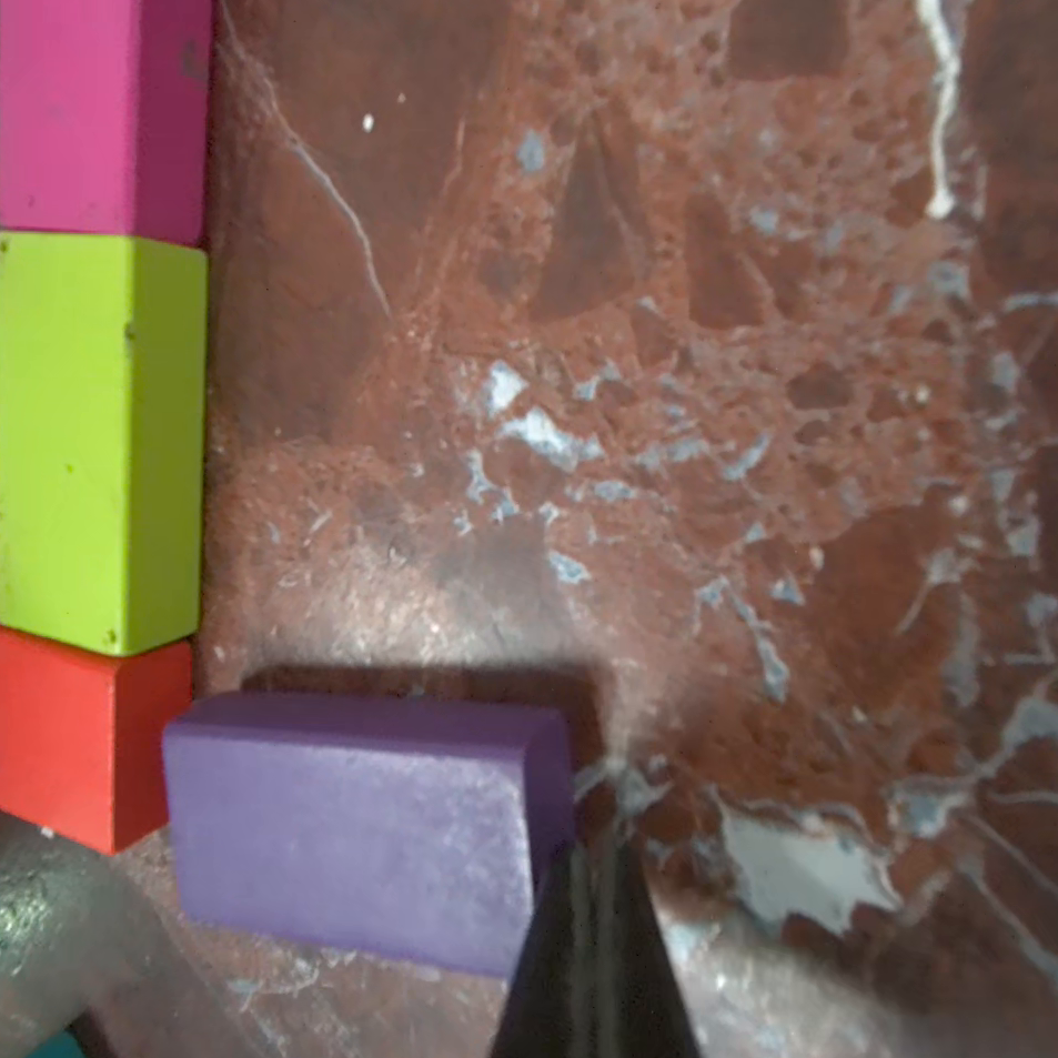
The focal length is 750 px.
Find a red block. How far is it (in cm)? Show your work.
Position in the image: (82, 709)
Endpoints: (74, 839), (89, 652)
Size in the image = √((89 − 74)² + (839 − 652)²) = 188 px
Physical size ≈ 2.9 cm
Depth = focal length × physical size / size in the image = 750 × 2.9 / 188 = 11.6 cm
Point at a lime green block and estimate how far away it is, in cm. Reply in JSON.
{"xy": [97, 303], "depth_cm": 11.1}
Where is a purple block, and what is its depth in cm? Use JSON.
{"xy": [371, 825], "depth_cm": 9.8}
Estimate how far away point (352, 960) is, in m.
0.12
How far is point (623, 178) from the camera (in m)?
0.10
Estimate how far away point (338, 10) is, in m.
0.11
